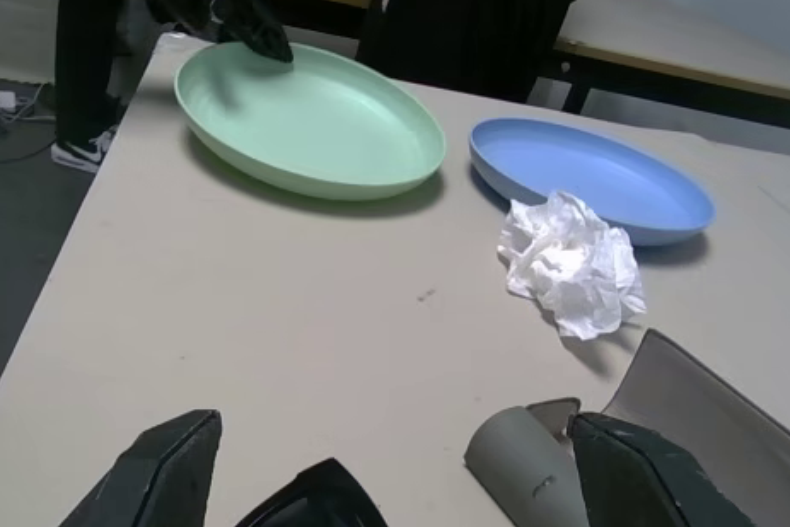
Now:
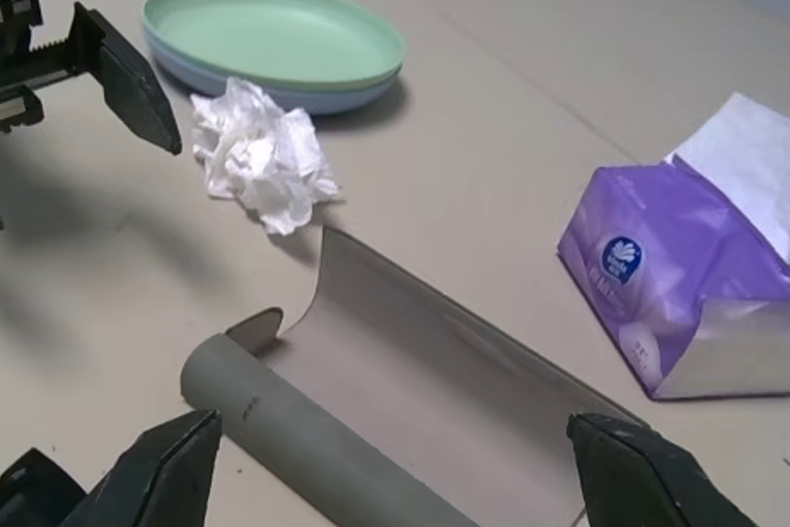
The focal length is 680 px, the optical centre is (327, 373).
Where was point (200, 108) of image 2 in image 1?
[517, 211]
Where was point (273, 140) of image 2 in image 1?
[588, 251]
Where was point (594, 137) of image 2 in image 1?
out of view
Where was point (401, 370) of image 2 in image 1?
hidden
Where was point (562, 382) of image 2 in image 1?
out of view
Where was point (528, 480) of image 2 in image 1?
out of view
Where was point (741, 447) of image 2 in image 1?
out of view
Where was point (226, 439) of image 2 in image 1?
[502, 512]
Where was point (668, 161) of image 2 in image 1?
out of view
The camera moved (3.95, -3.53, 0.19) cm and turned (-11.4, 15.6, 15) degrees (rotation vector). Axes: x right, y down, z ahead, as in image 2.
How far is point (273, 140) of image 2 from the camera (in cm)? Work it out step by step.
In image 1: (588, 251)
Lens distortion: small
Without the rotation = (588, 251) rotated by (11.4, -15.6, -15) degrees = (345, 75)
Shift in x = 345 − 273 = 72 px
Pixels from centre = 345 − 327 = 18 px
Depth = (focal length × move right − pixels from centre × move ahead) / shift = (680 × 3.95 − 18 × 0.19) / 72 = (2686 − 3.42) / 72 = 2682.58 / 72 = 37.3 cm
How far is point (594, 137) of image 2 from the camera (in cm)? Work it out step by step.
In image 1: out of view, so can't triangulate
Estimated depth ≈ 54.4 cm
